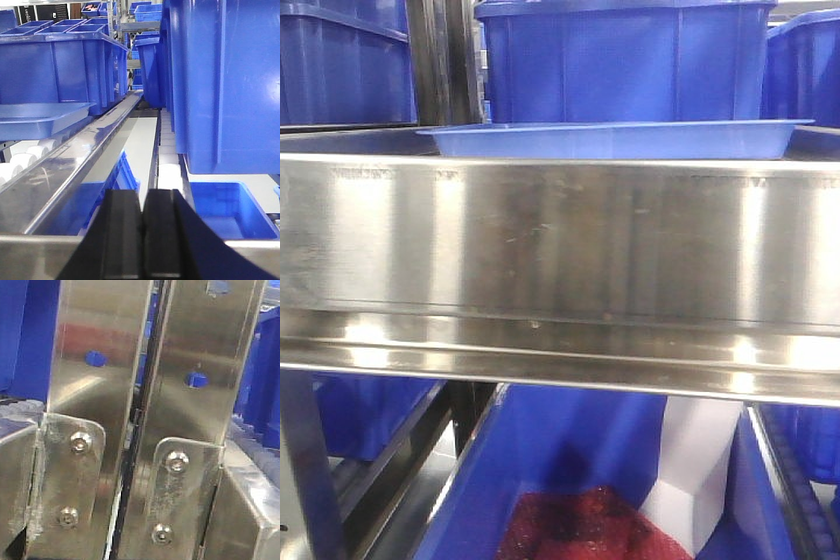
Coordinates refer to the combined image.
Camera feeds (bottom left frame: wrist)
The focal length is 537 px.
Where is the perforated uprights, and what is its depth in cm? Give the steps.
Pixel: (182, 375)
Edges: (142, 405), (227, 425)
Span in pixels = √((227 − 142)² + (425 − 405)²) = 87 px
Physical span ≈ 4.9 cm
Depth = focal length × physical span ÷ span in pixels = 537 × 4.9 ÷ 87 = 30.2 cm
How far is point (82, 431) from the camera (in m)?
0.312
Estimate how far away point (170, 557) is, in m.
0.320
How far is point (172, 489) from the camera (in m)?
0.311
